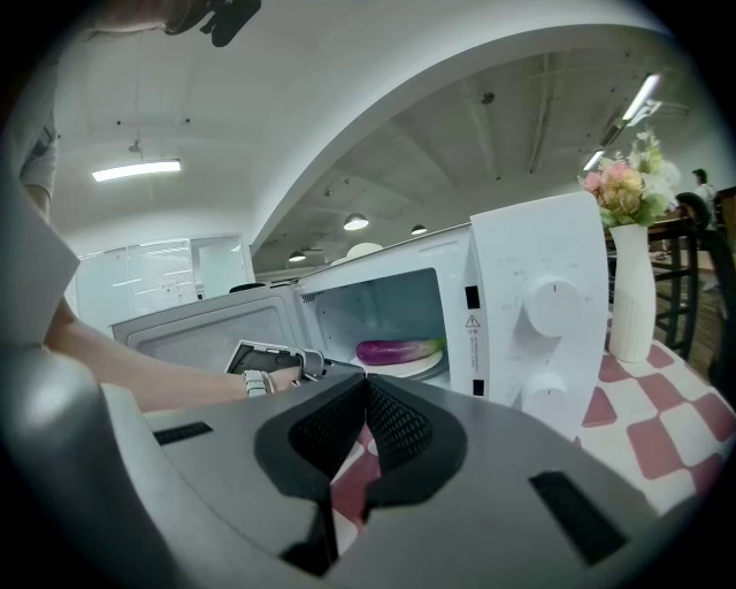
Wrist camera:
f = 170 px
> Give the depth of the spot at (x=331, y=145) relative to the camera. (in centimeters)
113.4
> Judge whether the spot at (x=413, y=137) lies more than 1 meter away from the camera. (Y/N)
Y
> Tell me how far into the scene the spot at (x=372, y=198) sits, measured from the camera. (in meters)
3.980
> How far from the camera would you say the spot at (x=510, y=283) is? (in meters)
0.106
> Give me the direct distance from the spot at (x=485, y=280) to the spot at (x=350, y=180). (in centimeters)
381.4
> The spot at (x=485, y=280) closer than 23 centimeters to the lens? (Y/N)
Y
